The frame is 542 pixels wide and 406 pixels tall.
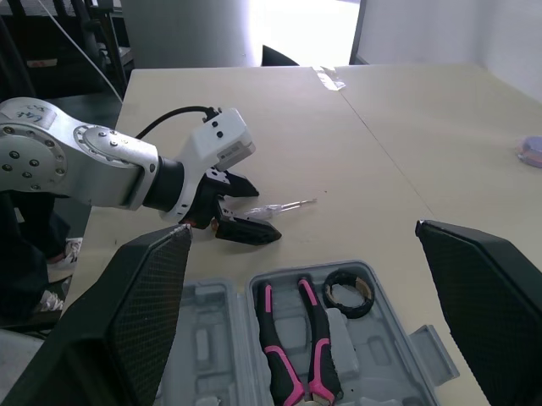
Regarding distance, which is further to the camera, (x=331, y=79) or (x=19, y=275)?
(x=19, y=275)

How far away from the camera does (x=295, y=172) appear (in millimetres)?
443

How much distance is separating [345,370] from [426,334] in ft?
0.222

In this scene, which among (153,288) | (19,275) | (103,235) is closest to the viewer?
(153,288)

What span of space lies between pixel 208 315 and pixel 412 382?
0.529ft

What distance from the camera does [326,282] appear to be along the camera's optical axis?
296 millimetres

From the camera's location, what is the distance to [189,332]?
0.262 metres

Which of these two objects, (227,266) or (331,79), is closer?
(227,266)

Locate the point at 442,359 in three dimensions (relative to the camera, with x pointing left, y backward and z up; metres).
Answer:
(-0.123, -0.236, -0.112)

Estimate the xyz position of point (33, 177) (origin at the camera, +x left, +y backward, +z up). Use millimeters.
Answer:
(171, -236, 19)

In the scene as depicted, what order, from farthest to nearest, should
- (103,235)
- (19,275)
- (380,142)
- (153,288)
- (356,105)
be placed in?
(19,275), (356,105), (380,142), (103,235), (153,288)

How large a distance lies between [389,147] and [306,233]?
0.771ft

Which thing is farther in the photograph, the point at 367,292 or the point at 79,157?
the point at 367,292

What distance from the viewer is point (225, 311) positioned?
0.275 m

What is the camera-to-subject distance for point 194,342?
25.6 cm

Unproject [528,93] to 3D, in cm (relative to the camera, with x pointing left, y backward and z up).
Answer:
(-54.8, -69.9, 23.5)

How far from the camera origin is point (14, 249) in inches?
32.10

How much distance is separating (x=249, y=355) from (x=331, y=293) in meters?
0.093

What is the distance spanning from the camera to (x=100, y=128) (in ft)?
0.854

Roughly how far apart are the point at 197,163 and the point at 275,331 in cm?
15.3

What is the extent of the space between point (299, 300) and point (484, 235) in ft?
0.748

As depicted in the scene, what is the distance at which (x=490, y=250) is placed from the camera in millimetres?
69

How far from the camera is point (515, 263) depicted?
66 mm
